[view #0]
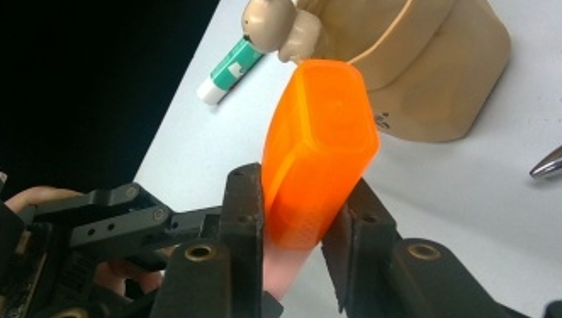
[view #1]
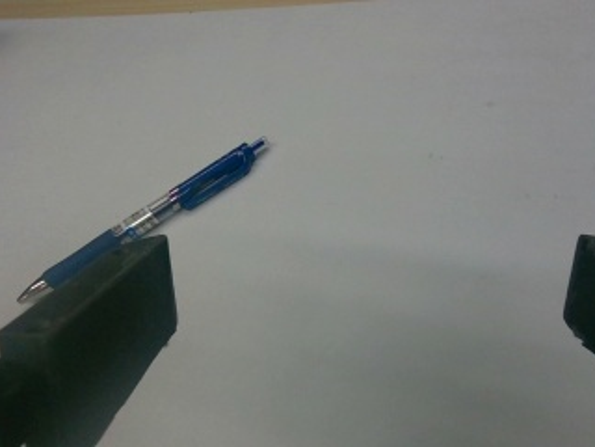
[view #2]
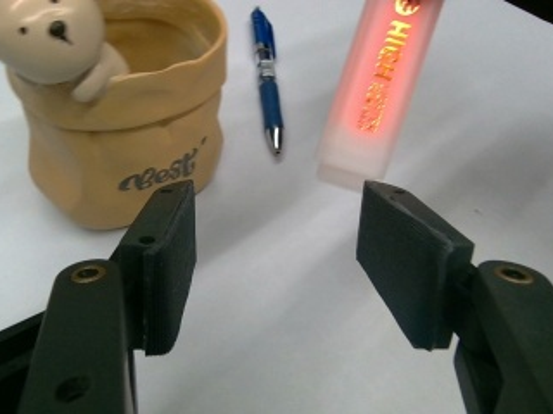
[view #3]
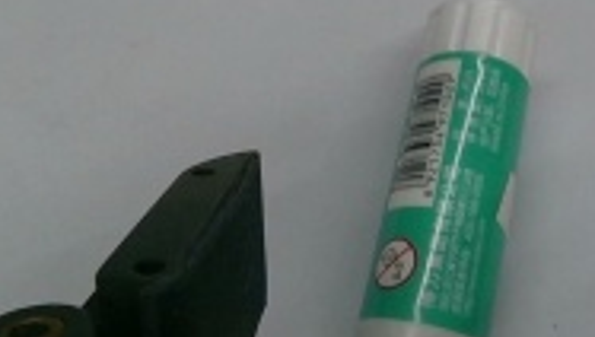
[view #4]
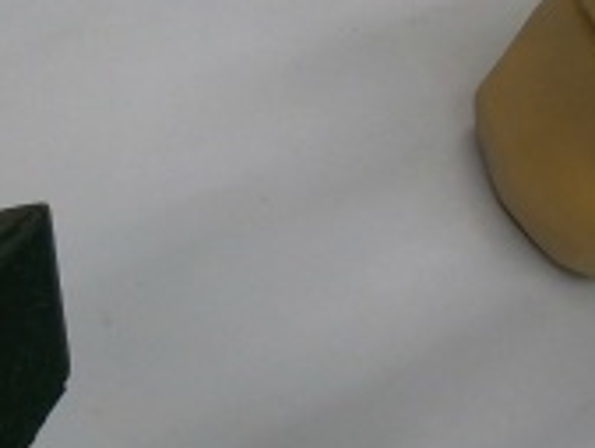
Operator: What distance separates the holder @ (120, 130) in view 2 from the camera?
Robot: 12.2cm
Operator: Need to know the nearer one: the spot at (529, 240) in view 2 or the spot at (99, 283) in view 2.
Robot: the spot at (99, 283) in view 2
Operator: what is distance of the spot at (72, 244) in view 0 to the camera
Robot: 15.3cm
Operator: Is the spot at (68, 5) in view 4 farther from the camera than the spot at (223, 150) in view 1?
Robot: no
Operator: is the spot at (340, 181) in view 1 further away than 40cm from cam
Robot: no
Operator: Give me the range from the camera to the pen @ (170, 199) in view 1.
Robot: 22.1cm
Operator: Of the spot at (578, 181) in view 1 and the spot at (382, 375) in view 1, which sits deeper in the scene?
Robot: the spot at (578, 181) in view 1
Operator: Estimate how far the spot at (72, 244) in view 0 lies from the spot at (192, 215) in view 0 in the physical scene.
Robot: 5.6cm
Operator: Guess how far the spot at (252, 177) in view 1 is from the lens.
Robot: 22.9cm
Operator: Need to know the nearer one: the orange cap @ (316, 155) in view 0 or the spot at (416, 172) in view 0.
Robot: the orange cap @ (316, 155) in view 0
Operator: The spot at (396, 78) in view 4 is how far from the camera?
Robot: 21.1cm
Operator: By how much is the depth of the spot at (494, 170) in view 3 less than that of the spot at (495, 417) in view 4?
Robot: 4.0cm
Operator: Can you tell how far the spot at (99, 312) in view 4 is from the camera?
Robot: 17.3cm
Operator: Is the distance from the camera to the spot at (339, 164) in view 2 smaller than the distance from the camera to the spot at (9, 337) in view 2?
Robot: no
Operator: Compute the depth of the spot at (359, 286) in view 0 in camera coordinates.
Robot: 8.0cm
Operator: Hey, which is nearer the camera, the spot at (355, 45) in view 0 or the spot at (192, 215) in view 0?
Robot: the spot at (192, 215) in view 0
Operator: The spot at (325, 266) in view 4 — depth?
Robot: 18.3cm
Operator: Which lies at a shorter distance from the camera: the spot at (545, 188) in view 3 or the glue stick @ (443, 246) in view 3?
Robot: the glue stick @ (443, 246) in view 3
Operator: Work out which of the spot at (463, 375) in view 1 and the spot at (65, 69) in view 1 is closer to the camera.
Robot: the spot at (463, 375) in view 1
